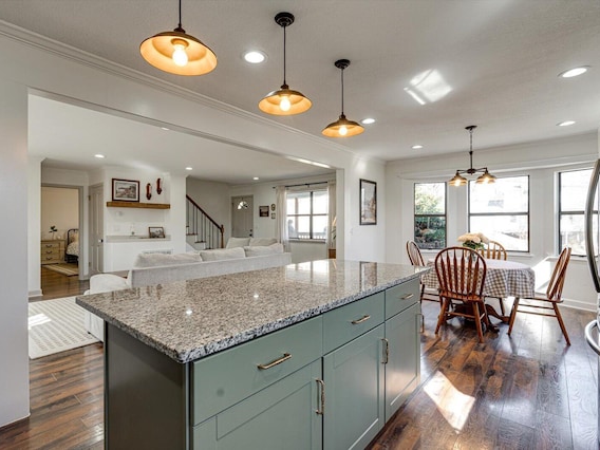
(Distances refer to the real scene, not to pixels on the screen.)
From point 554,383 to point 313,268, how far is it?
2.05m

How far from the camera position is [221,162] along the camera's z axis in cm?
617

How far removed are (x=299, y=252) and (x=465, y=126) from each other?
502 cm

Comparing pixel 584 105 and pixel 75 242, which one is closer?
pixel 584 105

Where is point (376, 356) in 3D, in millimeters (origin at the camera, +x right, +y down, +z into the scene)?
(414, 716, 1734)

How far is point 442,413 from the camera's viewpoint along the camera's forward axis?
2104 millimetres

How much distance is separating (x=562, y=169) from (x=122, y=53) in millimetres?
5991

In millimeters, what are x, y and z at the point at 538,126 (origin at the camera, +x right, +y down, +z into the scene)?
(3053, -1270, 4197)

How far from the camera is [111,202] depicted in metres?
6.22

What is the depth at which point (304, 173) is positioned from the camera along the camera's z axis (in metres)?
7.63

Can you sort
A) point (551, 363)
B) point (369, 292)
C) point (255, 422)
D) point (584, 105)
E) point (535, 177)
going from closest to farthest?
point (255, 422) < point (369, 292) < point (551, 363) < point (584, 105) < point (535, 177)

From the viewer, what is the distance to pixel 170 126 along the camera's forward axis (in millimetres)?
2861

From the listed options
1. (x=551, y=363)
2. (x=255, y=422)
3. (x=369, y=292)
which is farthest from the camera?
(x=551, y=363)

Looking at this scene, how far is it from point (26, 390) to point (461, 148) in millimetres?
6064

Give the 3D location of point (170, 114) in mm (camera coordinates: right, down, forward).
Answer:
(-1190, -1012, 2826)

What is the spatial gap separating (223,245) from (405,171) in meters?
5.42

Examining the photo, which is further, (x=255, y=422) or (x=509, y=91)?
(x=509, y=91)

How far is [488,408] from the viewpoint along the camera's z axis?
2175 millimetres

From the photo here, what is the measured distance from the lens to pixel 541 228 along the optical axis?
520 cm

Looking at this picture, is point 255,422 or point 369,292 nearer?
point 255,422

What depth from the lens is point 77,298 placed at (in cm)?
138

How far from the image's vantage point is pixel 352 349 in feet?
5.00

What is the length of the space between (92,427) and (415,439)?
193cm
